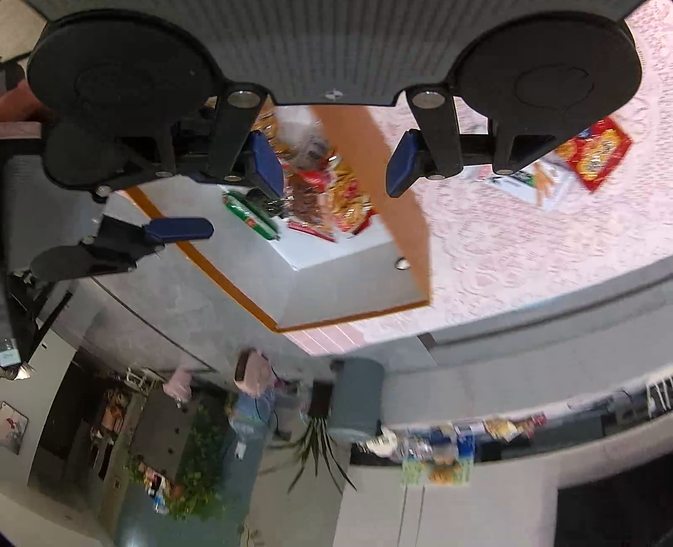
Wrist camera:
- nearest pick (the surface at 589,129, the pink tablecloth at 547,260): the surface at 589,129
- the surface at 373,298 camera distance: 13.4 inches
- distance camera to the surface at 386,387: 60.6 inches
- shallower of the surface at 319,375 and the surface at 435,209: the surface at 435,209
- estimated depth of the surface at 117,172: 4.4 inches
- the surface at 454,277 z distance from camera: 16.7 inches
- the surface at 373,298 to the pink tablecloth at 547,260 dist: 10.1 inches
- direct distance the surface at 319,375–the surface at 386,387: 16.6 inches
